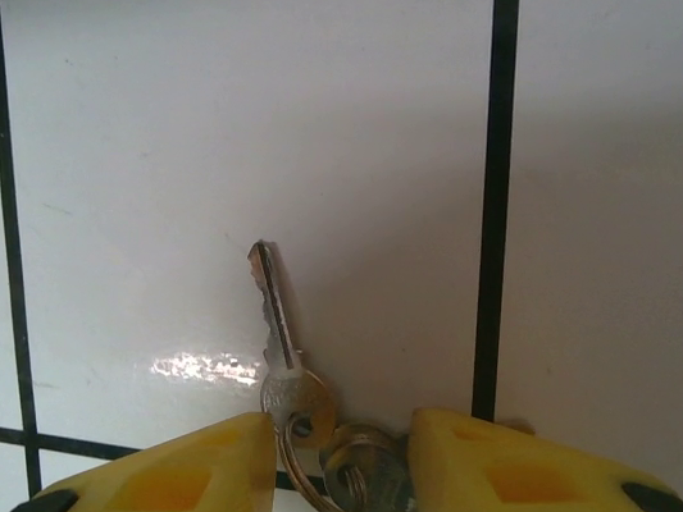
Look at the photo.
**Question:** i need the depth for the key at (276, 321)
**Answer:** 97 millimeters

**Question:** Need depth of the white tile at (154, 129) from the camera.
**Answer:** 97 millimeters

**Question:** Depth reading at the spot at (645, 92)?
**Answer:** 78 millimeters

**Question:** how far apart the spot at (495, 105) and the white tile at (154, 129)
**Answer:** 63 millimeters

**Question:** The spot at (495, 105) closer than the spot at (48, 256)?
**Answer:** yes

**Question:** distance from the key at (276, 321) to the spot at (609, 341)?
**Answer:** 59 millimeters

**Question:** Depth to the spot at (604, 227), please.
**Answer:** 82 millimeters

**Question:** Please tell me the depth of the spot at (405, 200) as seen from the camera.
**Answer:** 88 millimeters

